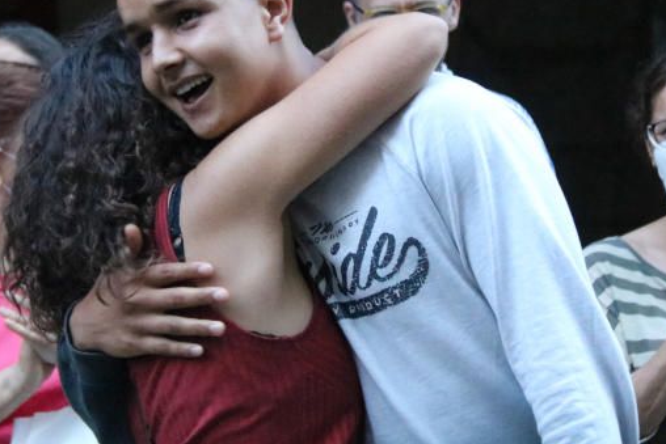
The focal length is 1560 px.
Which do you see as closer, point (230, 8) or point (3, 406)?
point (230, 8)

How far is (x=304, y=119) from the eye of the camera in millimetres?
1838

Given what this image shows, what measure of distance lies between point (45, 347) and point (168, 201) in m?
0.82

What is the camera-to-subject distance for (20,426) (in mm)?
2747

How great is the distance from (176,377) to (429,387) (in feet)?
1.01

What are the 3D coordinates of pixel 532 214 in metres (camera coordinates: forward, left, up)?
(1.76, -0.23, 0.01)

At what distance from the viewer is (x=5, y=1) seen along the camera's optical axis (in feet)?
19.1

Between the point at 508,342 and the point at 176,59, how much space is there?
530 millimetres

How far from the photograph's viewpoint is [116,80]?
2.02 meters

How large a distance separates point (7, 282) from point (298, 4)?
3.92m

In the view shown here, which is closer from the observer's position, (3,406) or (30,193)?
(30,193)

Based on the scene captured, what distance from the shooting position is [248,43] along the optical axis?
193cm

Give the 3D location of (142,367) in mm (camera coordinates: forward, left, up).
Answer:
(1931, 237, -181)

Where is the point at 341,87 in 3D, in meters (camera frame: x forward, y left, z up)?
(1.84, -0.01, 0.16)

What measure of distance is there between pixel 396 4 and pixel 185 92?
1.97 meters

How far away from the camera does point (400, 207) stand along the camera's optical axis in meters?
1.84

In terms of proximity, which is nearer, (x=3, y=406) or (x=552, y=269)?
(x=552, y=269)

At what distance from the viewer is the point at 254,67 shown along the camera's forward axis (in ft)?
6.34

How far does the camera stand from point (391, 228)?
1836 mm

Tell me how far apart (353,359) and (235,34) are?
425 mm

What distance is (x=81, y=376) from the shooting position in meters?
2.02
